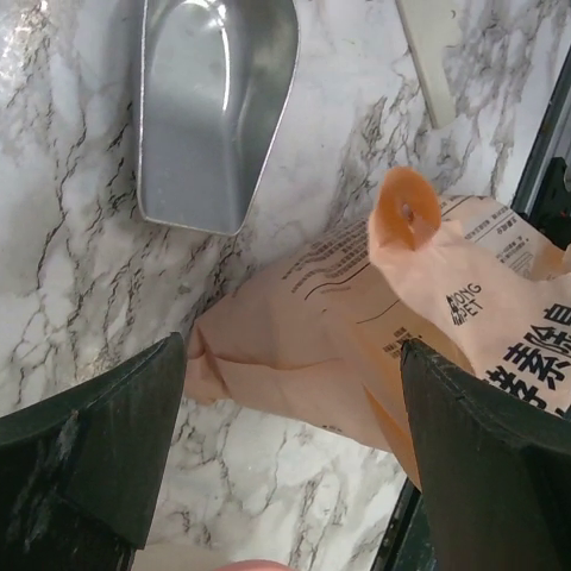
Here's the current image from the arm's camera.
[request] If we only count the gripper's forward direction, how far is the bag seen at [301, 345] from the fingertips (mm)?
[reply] 32 millimetres.
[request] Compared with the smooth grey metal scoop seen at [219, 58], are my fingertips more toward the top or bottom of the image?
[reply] Bottom.
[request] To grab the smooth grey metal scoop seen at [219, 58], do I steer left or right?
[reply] Left.
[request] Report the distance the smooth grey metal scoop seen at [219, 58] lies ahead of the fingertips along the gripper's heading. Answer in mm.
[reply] 179 millimetres.
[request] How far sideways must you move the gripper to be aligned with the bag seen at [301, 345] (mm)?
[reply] Right: 2 millimetres.
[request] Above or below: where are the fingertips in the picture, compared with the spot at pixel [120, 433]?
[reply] Above.
